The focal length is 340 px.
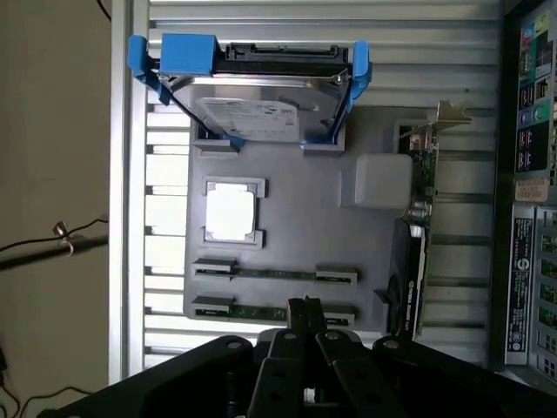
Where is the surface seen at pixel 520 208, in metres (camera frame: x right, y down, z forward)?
(0.211, -0.004, 0.295)

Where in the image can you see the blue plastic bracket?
[188, 54]

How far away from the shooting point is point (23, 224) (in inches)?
48.29

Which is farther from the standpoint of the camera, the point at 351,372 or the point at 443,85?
the point at 443,85

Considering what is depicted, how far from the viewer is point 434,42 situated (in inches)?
12.26

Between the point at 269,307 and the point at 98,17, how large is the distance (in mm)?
1291

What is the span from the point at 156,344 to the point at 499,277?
326mm

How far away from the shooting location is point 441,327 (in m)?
0.321

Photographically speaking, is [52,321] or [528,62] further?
[52,321]

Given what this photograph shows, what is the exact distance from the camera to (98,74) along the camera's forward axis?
3.857 feet

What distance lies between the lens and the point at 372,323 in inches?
12.44

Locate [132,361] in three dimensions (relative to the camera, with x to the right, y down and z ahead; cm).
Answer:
(-14.5, 14.9, 34.0)

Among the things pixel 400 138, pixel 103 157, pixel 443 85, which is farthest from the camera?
pixel 103 157

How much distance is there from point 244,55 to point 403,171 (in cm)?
10.0

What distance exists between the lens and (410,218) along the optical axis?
25.5 cm

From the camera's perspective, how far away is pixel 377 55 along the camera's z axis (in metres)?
0.316

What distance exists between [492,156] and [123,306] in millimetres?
380

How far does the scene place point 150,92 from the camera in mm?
332
